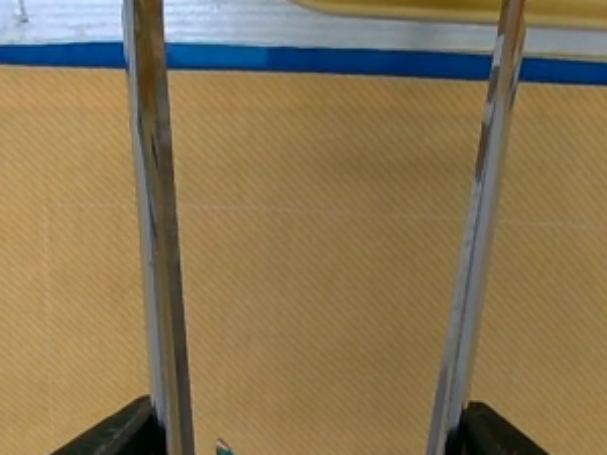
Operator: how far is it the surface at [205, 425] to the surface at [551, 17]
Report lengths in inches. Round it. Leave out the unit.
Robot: 7
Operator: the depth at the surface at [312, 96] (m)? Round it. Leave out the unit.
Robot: 0.25
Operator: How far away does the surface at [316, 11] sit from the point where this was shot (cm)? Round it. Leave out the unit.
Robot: 25
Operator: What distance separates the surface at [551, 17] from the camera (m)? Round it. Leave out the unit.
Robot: 0.25
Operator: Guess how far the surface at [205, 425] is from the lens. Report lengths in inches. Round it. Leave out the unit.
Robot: 11
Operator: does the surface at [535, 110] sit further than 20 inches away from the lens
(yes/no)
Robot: No.
